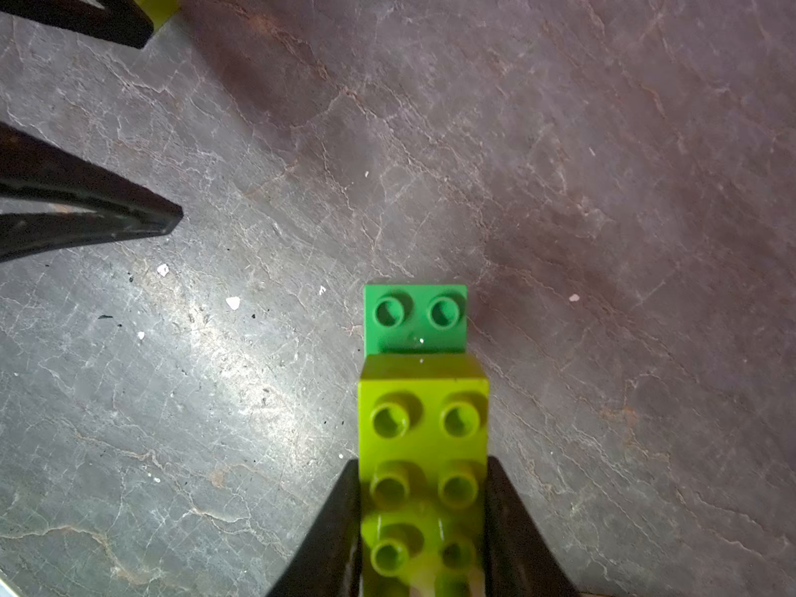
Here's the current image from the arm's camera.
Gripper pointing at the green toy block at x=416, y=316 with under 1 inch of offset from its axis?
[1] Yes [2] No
2
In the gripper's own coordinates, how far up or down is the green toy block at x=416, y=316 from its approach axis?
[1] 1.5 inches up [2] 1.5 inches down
1
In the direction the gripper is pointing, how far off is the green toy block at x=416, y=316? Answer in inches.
0.9 inches
